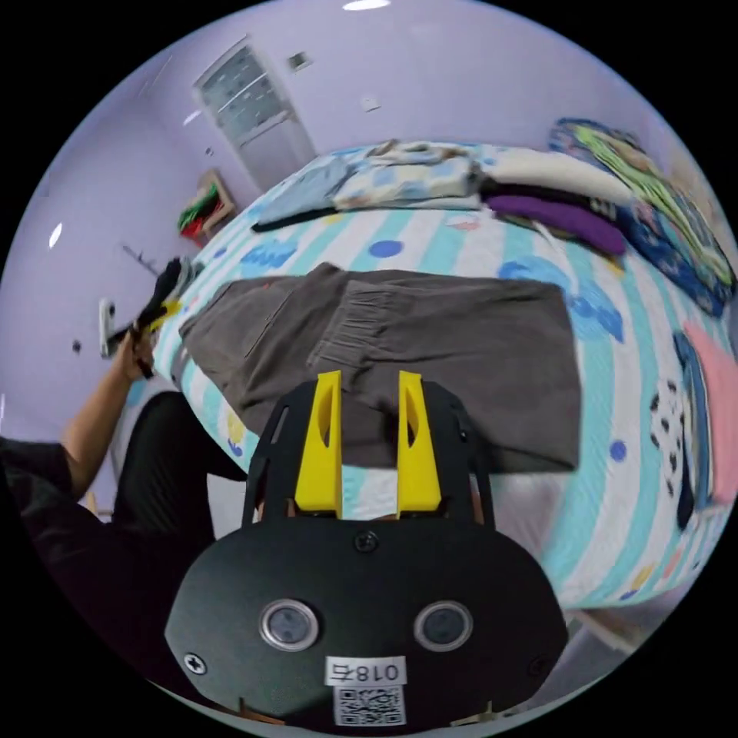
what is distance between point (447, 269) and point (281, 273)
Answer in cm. about 41.3 cm
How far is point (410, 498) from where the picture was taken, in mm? about 61 mm
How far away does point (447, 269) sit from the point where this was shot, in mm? about 375 mm
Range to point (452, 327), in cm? about 28.9 cm
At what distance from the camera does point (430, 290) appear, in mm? about 329 mm
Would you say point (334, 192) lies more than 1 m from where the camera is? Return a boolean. false
